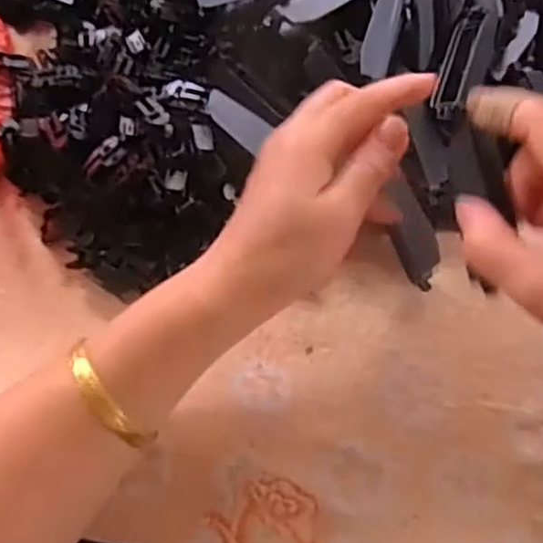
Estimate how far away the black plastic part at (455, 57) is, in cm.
38.0
